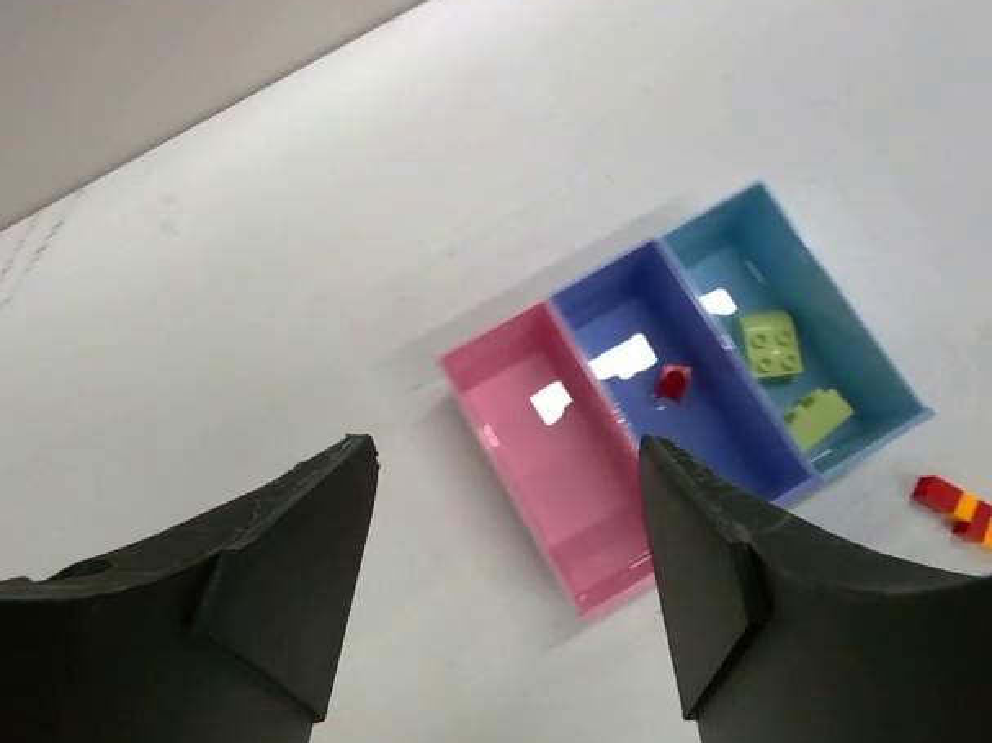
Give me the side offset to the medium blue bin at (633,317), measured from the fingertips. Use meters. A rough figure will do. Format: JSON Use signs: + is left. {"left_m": -0.08}
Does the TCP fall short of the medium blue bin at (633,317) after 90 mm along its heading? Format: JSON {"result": true}
